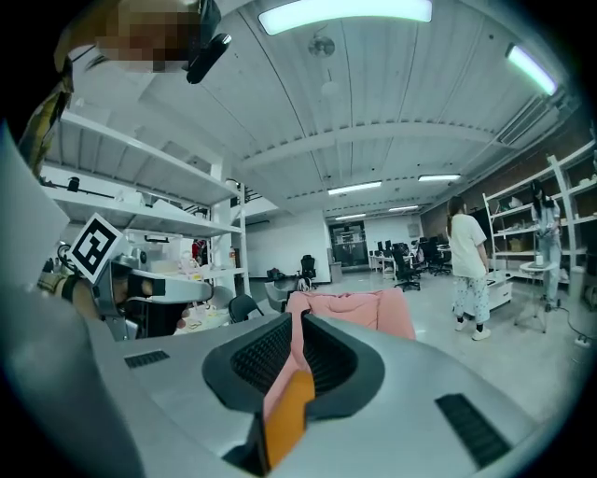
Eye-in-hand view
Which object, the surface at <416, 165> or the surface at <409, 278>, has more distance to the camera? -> surface at <409, 278>
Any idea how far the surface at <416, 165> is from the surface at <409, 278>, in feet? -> 9.3
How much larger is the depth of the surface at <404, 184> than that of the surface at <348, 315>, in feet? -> 9.3
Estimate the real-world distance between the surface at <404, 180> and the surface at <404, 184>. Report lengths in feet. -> 1.0
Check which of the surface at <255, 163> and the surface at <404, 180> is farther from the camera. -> surface at <404, 180>
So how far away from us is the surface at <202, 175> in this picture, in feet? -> 3.4
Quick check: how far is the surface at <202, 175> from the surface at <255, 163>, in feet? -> 4.6
